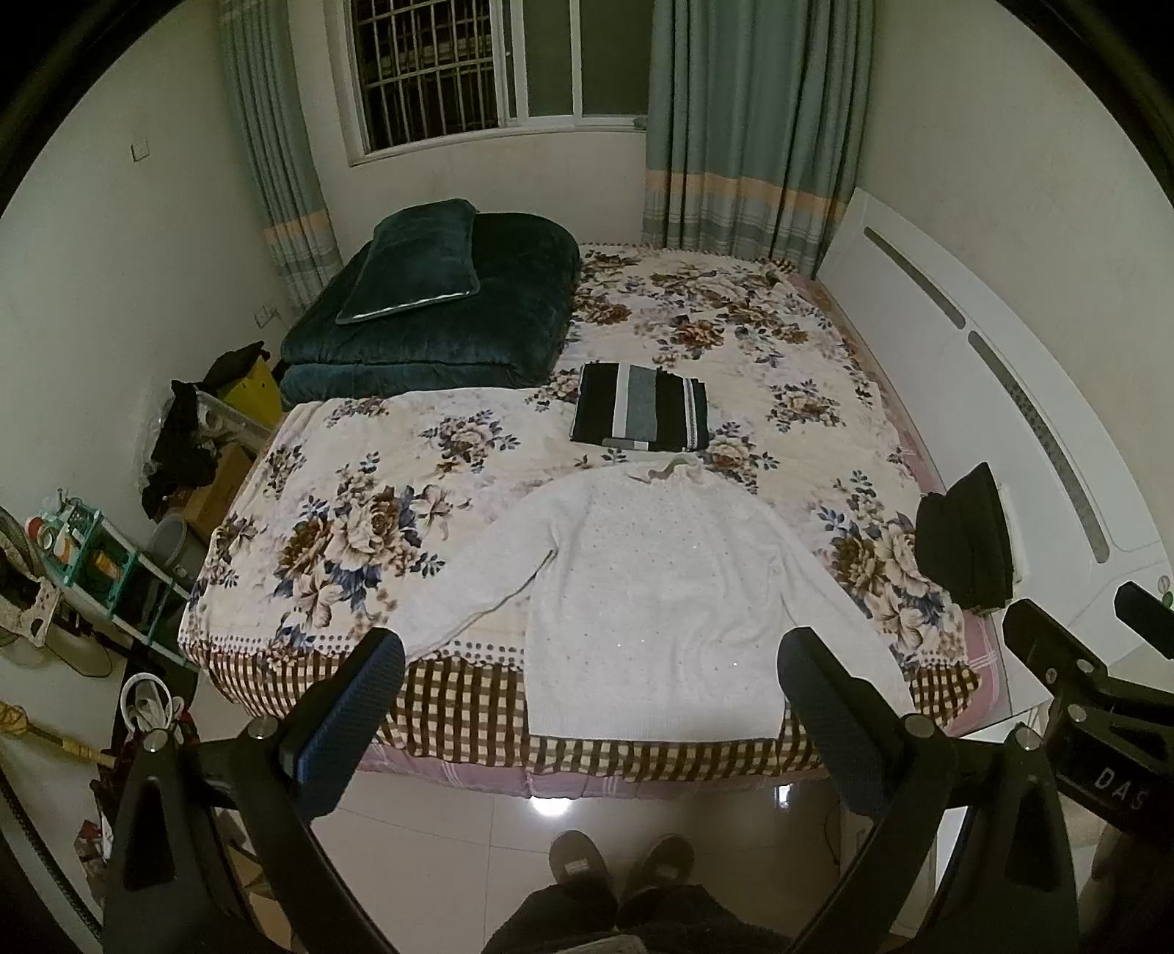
**Set the gripper width for the striped garment at 629,405: how wide is it, in centimeters?**
Around 29.5 cm across.

**Tell me: the floral blanket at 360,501 or the dark green pillow at 417,263, which is nearer the camera?**
It looks like the floral blanket is nearer.

**the depth at the white garment at 666,591, in centimeters?**
I'd estimate 75.1 cm.

**I'd like the distance from the camera to the striped garment at 629,405. (in centimeters)**
That's 98.3 cm.

